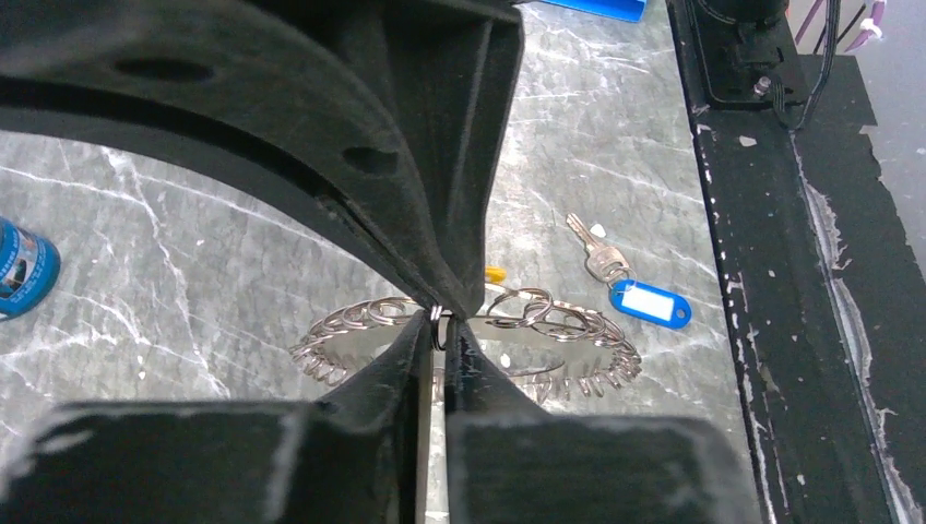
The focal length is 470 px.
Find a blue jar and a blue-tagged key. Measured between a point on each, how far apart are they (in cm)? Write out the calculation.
Blue jar: at (30, 259), depth ~ 30.5 cm
Blue-tagged key: at (648, 302), depth ~ 28.8 cm
Difference in the image plane ~ 39.8 cm
Depth difference = 30.5 - 28.8 = 1.7 cm
Total distance = sqrt(difference in the image plane**2 + depth difference**2) = sqrt(39.8**2 + 1.7**2) = 39.8 cm
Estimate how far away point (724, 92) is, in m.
0.34
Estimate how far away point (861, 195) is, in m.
0.31
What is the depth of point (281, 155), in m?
0.08
